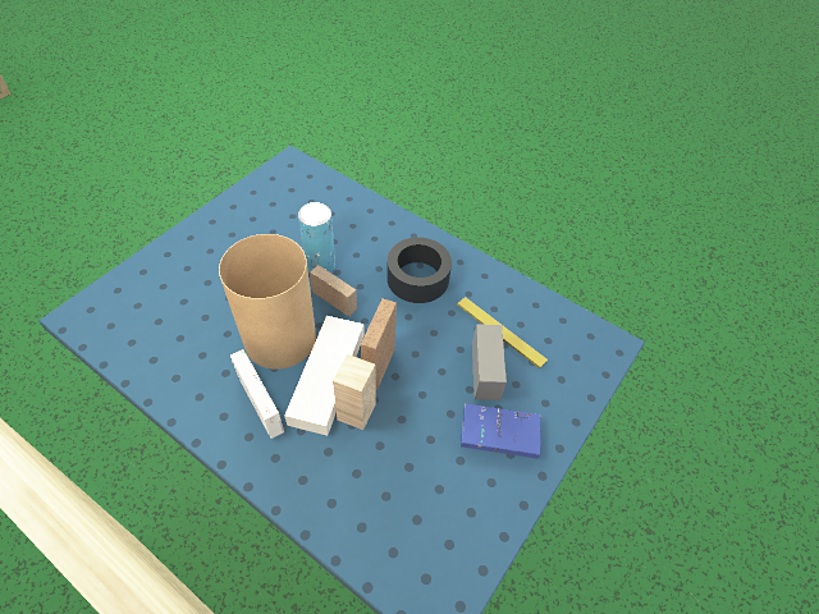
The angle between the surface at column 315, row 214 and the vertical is 90°.
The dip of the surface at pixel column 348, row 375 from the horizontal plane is 0°.
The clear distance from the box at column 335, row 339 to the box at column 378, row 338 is 0.026 metres.
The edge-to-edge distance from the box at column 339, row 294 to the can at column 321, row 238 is 0.016 metres.
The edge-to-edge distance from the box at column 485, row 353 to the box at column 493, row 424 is 0.016 metres.
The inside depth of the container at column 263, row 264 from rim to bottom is 0.174 metres.
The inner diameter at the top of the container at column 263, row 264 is 0.117 metres.
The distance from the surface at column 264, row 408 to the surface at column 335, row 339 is 0.165 metres.
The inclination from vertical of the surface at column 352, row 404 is 0°.
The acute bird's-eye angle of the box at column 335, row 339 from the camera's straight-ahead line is 11°.
